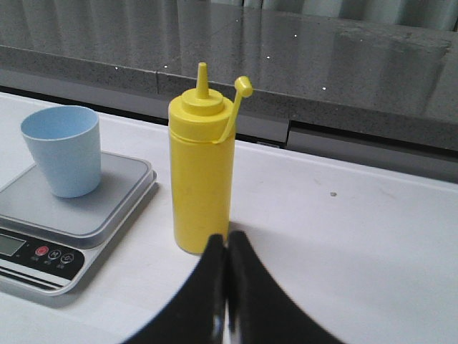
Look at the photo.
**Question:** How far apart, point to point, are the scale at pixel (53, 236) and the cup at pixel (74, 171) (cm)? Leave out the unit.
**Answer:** 6.9

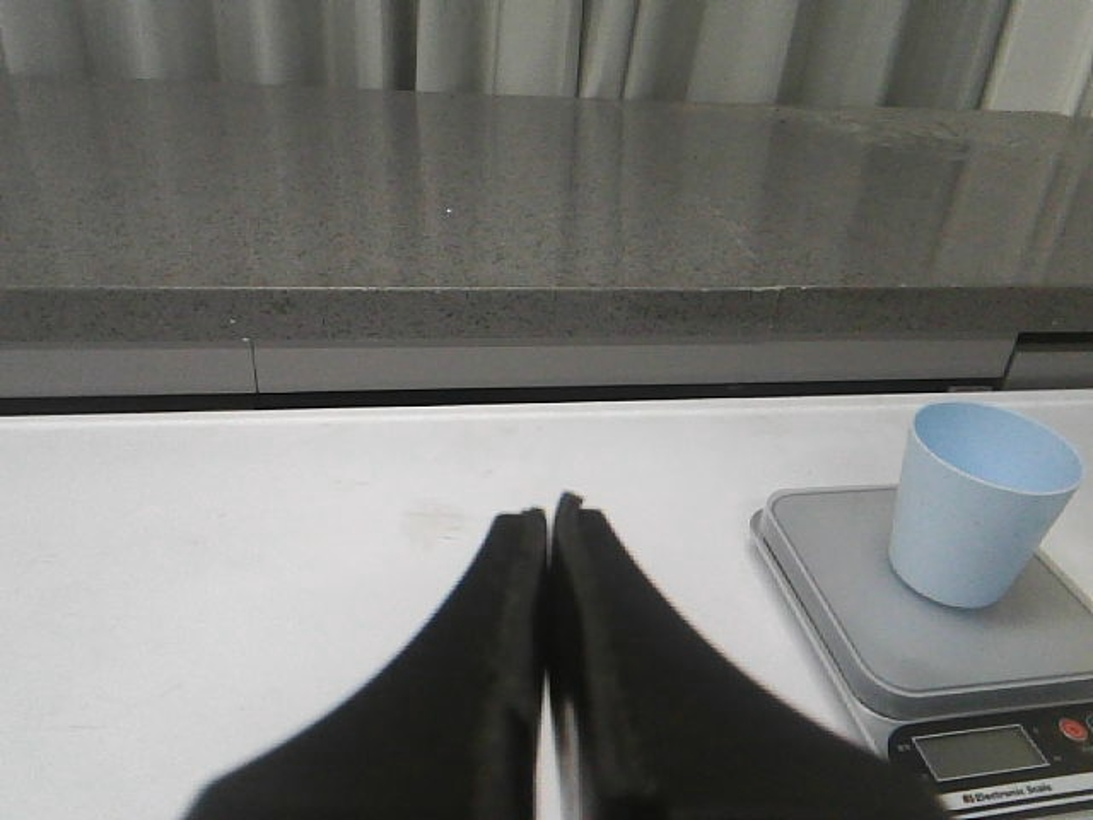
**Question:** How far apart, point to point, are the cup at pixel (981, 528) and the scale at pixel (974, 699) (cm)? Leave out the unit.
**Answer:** 7.5

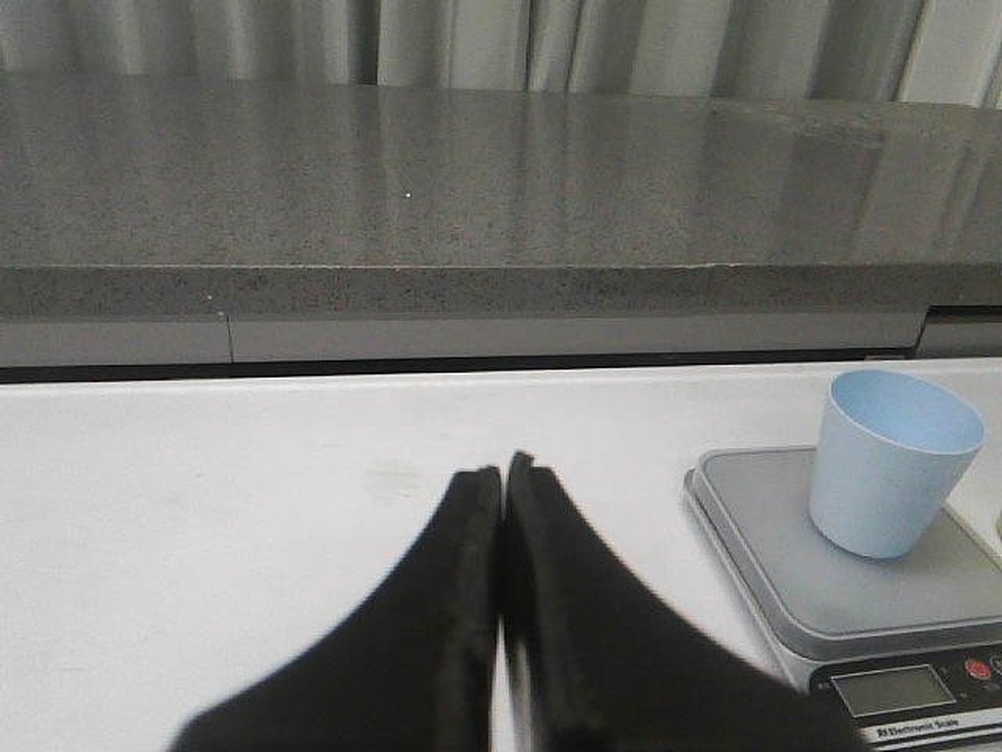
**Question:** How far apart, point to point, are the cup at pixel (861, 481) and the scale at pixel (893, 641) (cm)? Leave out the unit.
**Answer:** 7.7

